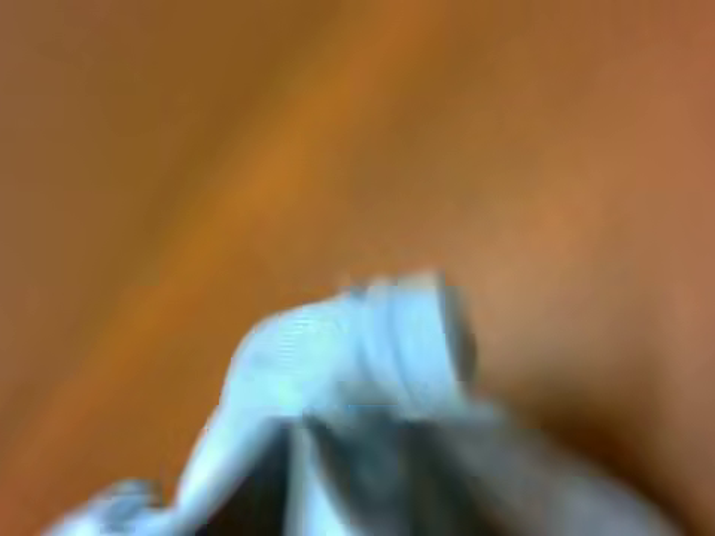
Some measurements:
[request] For this image, determine the depth of the spot at pixel (188, 387). No need to be exact.
[reply] 39 cm
[request] For this image, determine the depth of the spot at pixel (580, 246). No need to be exact.
[reply] 27 cm
[request] For this image, determine the depth of the spot at pixel (660, 261). No need to be exact.
[reply] 25 cm
[request] For this image, determine the depth of the spot at pixel (121, 431). No need to be exact.
[reply] 42 cm
[request] For this image, determine the depth of the spot at pixel (647, 171). No need to be exact.
[reply] 26 cm
[request] For this image, determine the depth of the spot at pixel (635, 328). No need to be exact.
[reply] 25 cm
[request] How far away from the viewer does the spot at pixel (703, 317) sit? No need to be exact.
[reply] 24 cm
